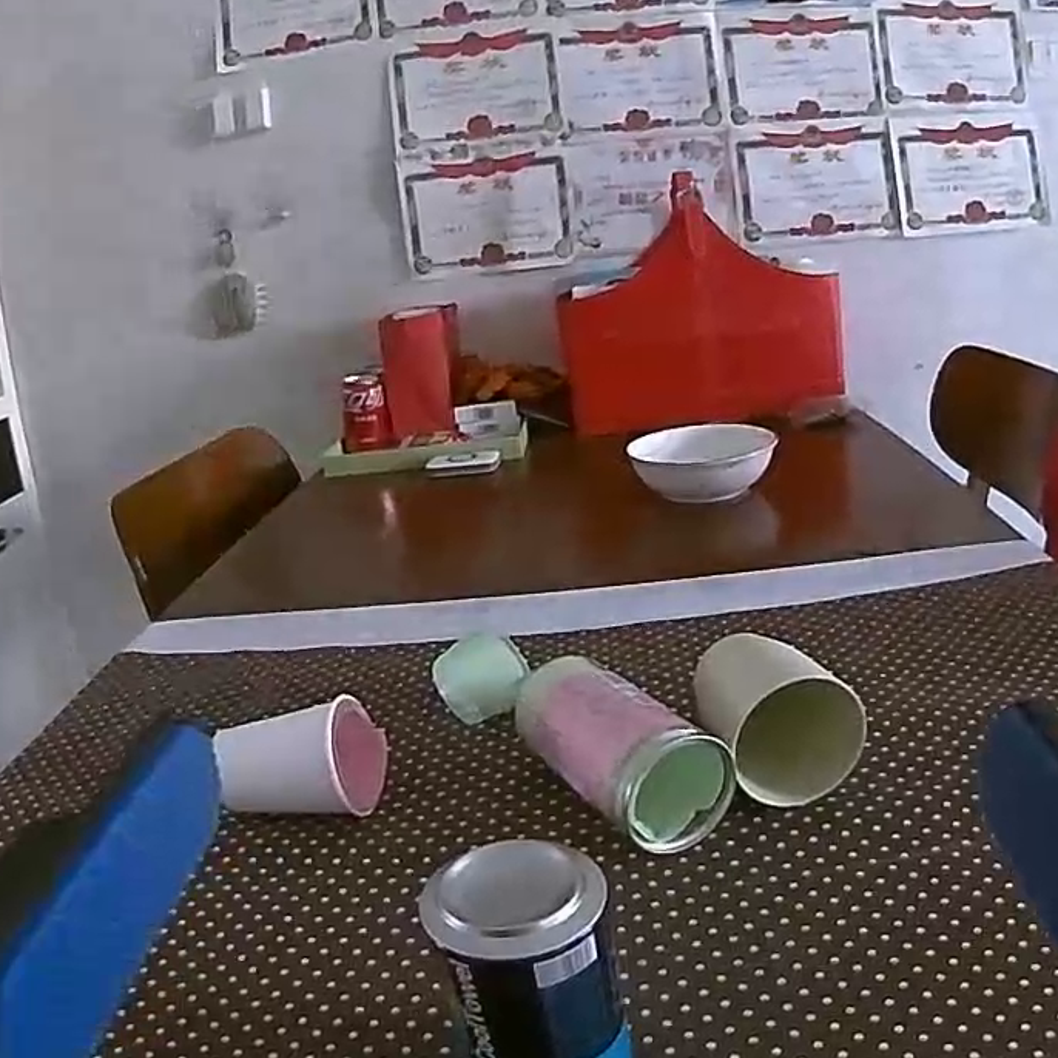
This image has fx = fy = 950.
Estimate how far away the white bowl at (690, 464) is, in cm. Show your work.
Real size ≈ 15.0 cm
Edges: (631, 464), (768, 464)
Apparent size = 768 - 631 = 137 px
Distance = focal length · real size / apparent size = 950 · 15.0 / 137 = 104.0 cm
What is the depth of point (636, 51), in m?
1.48
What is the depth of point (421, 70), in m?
1.48
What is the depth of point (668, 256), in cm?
135.2
